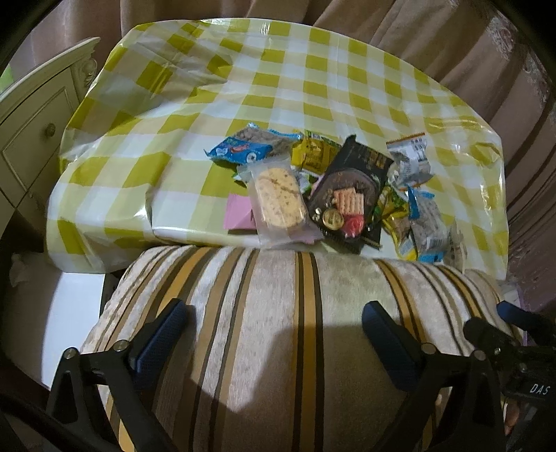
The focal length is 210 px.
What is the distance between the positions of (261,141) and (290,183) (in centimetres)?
9.1

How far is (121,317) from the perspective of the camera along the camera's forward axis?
109mm

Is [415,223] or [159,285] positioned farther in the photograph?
[415,223]

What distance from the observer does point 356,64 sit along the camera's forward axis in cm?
40.2

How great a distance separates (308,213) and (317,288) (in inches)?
2.77

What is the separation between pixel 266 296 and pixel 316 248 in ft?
0.283

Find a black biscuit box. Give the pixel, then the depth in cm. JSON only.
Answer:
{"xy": [351, 195], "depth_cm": 18.6}

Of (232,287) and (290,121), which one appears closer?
(232,287)

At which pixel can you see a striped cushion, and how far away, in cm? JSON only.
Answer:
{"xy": [278, 313], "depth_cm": 11.1}

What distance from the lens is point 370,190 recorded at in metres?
0.187

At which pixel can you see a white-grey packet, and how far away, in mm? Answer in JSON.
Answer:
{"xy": [410, 158], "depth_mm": 214}

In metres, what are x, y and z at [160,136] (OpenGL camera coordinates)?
(-0.164, 0.149, -0.251)

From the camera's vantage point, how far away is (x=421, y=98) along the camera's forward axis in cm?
40.4

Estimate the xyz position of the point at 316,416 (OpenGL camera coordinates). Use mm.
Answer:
(18, -75, -68)

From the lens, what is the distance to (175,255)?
16.6cm

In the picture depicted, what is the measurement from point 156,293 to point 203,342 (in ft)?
0.178

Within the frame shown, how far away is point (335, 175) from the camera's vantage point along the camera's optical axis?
0.195 metres

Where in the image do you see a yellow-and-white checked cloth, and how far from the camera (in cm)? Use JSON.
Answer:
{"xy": [313, 80], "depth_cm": 39.9}

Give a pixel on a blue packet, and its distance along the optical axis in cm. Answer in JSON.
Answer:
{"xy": [240, 151], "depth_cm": 21.8}

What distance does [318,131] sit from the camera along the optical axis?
30.7cm

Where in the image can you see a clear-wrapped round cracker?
(278,198)

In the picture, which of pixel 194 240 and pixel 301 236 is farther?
pixel 194 240

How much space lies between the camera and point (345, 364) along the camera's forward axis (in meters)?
0.087
